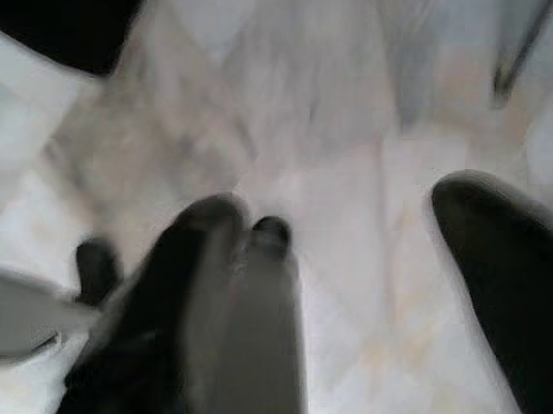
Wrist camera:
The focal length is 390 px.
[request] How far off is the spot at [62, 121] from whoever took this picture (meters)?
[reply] 0.656
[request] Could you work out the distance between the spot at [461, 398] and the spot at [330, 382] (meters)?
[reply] 0.215
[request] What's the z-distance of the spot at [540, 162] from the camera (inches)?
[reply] 24.9
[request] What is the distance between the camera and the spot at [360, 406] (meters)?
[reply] 0.636
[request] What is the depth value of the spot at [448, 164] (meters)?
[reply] 0.638
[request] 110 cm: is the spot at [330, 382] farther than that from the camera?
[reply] no
